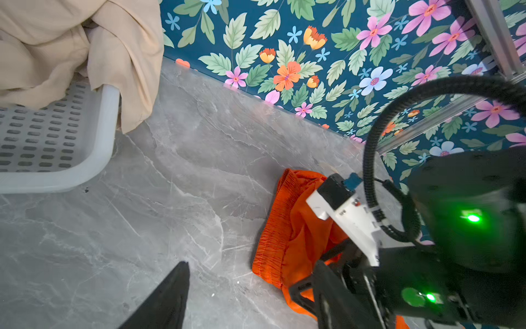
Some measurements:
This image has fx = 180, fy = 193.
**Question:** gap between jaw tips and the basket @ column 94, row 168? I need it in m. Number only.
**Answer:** 0.151

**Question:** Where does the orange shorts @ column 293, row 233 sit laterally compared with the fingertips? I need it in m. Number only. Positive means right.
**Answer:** 0.071

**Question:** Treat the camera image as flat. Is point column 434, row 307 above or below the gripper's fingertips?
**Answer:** Below.

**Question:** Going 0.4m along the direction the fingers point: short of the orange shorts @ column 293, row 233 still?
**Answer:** Nope.

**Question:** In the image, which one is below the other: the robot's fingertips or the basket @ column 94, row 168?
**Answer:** The robot's fingertips.

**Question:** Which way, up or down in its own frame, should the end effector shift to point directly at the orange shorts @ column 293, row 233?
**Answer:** down

